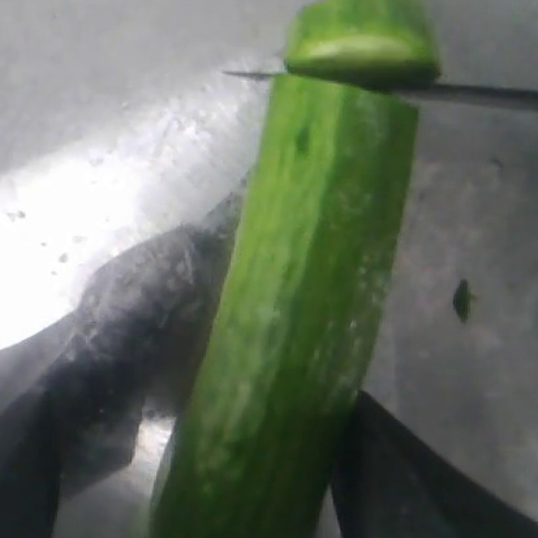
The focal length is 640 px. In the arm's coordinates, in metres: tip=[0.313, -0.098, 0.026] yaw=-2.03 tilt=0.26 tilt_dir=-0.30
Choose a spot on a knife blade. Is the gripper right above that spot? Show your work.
Knife blade: at (502, 97)
Where the gripper would land: (195, 436)
Error right in the image ≈ 0.056 m
Error up in the image ≈ 0.063 m
Image right, in the arm's axes = (cos(yaw), sin(yaw)) = (cos(-2.03), sin(-2.03)) = (-0.443, -0.896)
Image up, in the arm's axes = (-sin(yaw), cos(yaw)) = (0.896, -0.443)
Move = error right × image right + error up × image up = 0.056 × (-0.443, -0.896) + 0.063 × (0.896, -0.443) = (0.032, -0.078) m
Target = tip + move = (0.313, -0.098) + (0.032, -0.078) = (0.345, -0.176) m
Distance to move = √(0.032² + (-0.078)²) = 0.084 m
Lined up (within 0.02 m)? 0.084 ≥ 0.02, so no
